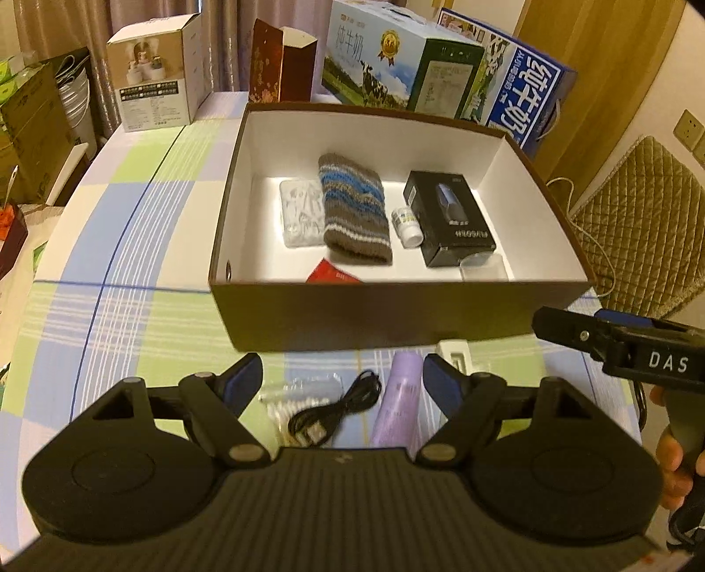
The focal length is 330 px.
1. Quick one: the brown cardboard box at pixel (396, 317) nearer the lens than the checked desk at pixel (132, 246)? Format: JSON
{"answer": true}
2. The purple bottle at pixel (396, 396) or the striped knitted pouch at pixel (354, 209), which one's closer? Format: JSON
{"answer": "purple bottle"}
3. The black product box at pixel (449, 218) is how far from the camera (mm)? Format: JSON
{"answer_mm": 361}
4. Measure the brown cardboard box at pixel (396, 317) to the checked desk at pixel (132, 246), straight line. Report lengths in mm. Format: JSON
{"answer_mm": 309}
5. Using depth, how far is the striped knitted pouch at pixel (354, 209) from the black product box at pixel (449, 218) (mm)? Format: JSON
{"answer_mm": 109}
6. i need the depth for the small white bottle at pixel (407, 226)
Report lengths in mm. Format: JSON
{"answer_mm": 371}
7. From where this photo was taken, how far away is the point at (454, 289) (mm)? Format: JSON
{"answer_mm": 225}
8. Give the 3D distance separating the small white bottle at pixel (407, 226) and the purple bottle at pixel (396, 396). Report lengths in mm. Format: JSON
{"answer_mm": 193}
